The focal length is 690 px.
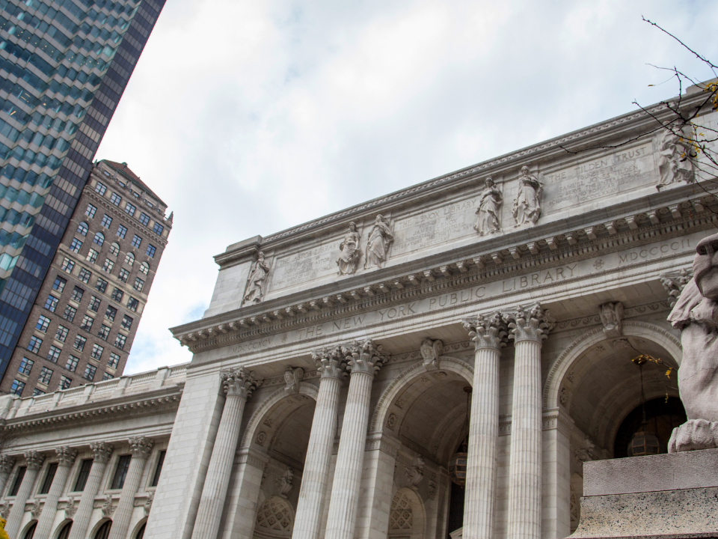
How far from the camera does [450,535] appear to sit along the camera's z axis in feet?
91.3

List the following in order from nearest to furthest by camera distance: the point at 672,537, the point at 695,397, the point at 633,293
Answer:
the point at 672,537 → the point at 695,397 → the point at 633,293

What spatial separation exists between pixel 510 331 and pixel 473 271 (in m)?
2.62

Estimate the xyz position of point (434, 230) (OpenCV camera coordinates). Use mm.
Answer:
(3097, -1568, 27985)

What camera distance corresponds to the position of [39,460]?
145ft

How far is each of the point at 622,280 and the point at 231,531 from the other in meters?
17.8

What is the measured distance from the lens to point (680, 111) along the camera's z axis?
21.8m

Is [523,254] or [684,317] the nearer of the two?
[684,317]

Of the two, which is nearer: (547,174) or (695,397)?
(695,397)

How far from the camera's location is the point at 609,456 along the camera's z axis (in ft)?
84.3

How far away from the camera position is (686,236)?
2006cm

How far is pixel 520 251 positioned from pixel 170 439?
58.8 feet

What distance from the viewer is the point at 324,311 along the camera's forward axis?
28050mm

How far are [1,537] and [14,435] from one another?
1765cm

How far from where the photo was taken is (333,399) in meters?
26.4

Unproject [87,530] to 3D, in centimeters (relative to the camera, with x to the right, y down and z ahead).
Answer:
(-1469, 1413, 3847)

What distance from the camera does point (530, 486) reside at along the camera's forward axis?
63.8ft

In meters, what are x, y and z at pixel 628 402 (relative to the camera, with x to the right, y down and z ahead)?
(10.18, 5.02, 25.53)

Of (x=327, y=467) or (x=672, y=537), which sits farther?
(x=327, y=467)

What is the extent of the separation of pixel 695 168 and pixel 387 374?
13.2 m

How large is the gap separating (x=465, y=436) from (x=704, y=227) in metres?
13.9

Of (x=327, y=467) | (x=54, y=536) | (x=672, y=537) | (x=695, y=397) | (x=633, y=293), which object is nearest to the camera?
(x=672, y=537)

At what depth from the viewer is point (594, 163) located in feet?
80.8
